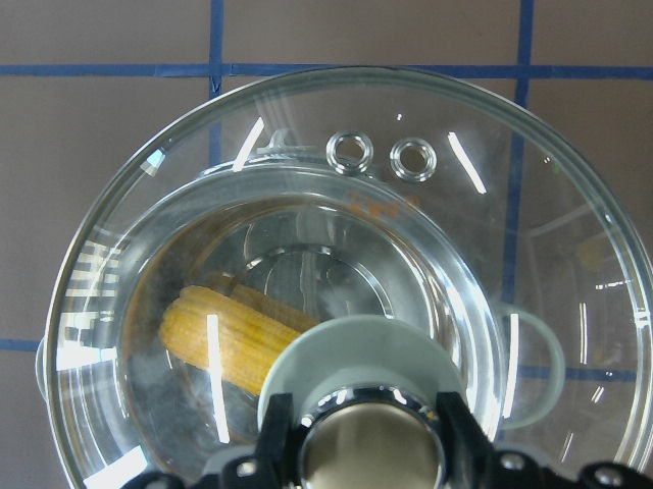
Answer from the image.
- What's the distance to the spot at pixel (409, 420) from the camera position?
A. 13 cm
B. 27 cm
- A
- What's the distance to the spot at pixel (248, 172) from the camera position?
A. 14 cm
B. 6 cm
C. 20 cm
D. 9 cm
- C
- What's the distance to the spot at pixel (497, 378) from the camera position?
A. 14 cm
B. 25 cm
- B
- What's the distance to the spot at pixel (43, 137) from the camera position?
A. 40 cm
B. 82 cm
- A
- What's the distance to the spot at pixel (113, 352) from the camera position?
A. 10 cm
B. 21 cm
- B
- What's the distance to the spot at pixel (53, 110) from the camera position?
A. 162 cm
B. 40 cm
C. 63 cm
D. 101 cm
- B
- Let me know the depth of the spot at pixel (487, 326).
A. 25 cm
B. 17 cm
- A
